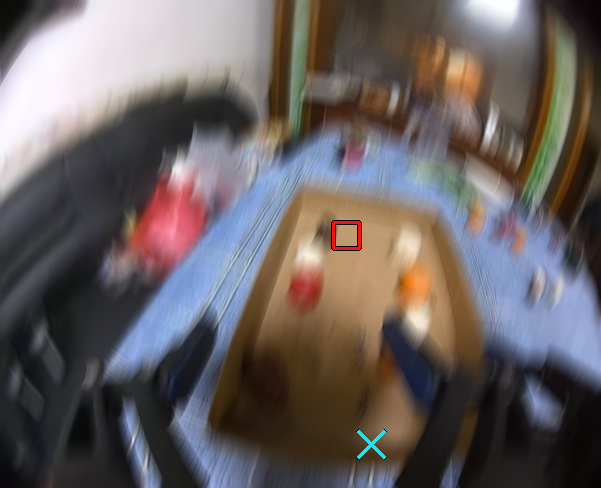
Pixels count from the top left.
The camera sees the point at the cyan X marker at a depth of 12.1 cm.
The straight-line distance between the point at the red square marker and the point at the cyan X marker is 23.1 cm.
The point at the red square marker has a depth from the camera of 28.4 cm.
